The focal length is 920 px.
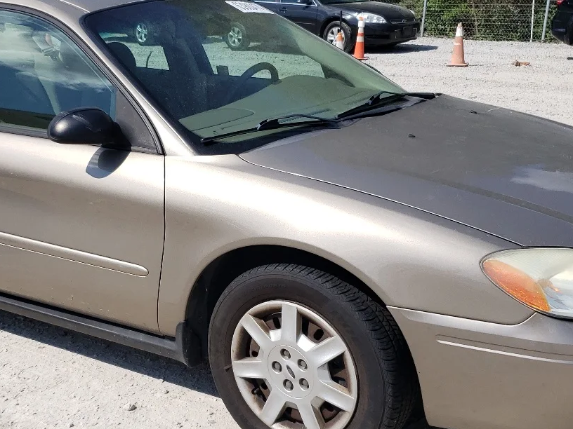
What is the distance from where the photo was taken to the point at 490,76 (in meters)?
14.6

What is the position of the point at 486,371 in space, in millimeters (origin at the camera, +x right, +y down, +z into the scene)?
(616, 486, 2906)

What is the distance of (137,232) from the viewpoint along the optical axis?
3428mm

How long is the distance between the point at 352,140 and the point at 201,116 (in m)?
0.59

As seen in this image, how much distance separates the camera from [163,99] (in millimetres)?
3548

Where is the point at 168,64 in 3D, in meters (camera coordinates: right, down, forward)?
(-0.49, -0.62, 3.78)

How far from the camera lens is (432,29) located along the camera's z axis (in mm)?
23217

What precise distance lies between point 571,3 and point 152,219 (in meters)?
14.1

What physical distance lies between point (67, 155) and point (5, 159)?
33 centimetres

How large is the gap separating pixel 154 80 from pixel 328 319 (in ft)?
4.04

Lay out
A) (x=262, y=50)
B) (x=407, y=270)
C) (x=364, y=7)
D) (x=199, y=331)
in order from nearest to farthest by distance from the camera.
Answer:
(x=407, y=270) → (x=199, y=331) → (x=262, y=50) → (x=364, y=7)

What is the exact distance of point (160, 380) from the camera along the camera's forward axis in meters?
3.97

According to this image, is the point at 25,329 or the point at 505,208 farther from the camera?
the point at 25,329

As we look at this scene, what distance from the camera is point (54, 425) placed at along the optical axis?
357 centimetres

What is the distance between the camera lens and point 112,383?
3920 millimetres

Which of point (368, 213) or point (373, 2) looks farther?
point (373, 2)

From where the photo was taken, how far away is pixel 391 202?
3.06 m

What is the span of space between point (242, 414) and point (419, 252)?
951 millimetres

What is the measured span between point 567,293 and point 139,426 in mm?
1699

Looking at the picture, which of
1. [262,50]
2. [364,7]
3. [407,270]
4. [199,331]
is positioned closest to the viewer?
[407,270]

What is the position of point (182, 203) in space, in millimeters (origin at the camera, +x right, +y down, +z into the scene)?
(-376, -39, 3307)

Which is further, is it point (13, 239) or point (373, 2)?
point (373, 2)

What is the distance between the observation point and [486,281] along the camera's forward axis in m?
2.86
